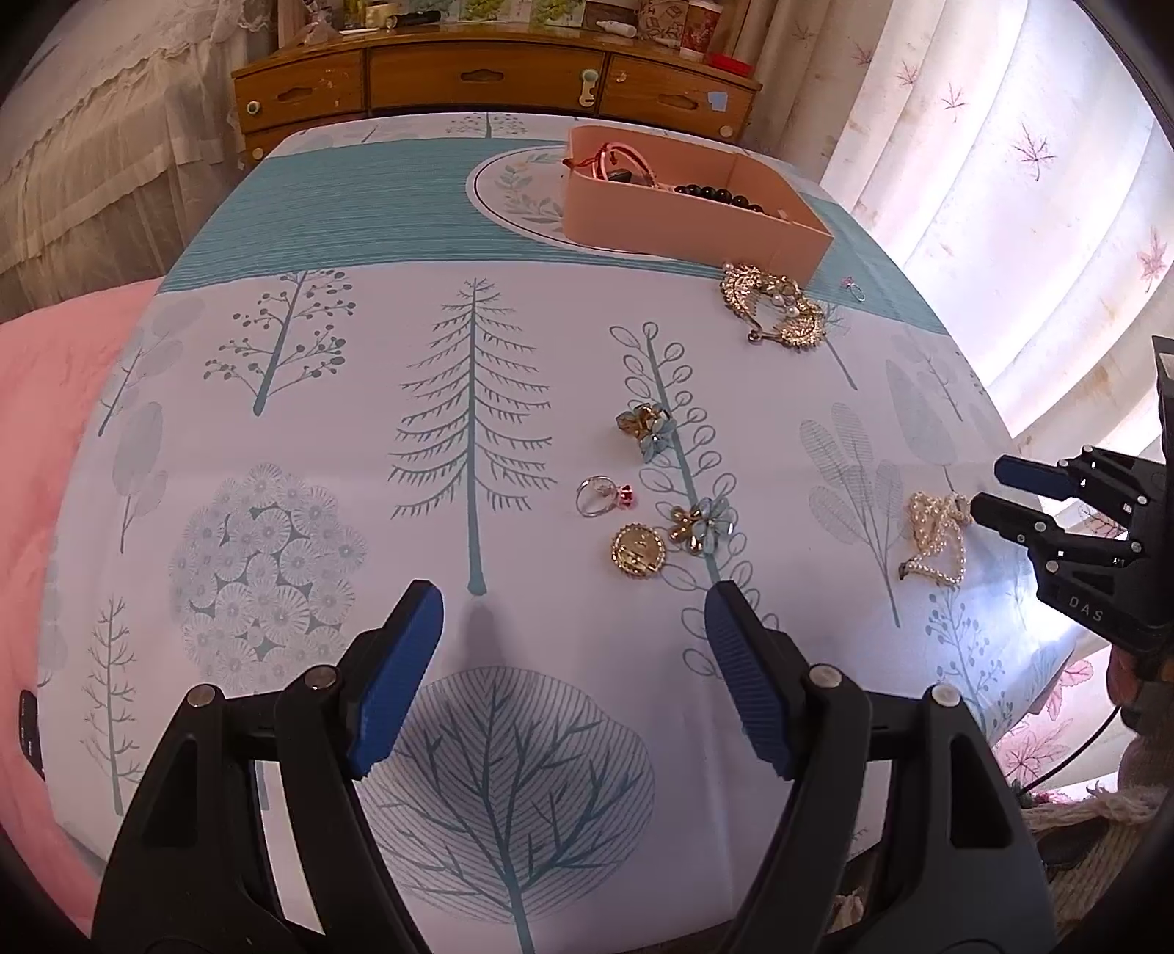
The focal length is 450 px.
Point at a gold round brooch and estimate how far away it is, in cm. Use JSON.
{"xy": [637, 552], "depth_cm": 15.1}
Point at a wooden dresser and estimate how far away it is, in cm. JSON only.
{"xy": [491, 81], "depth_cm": 65.5}
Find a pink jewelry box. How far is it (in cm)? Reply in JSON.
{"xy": [689, 217], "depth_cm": 23.1}
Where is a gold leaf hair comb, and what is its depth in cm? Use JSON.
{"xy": [774, 309], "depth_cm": 24.9}
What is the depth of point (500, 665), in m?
0.13
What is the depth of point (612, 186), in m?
0.21
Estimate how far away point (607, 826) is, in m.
0.10
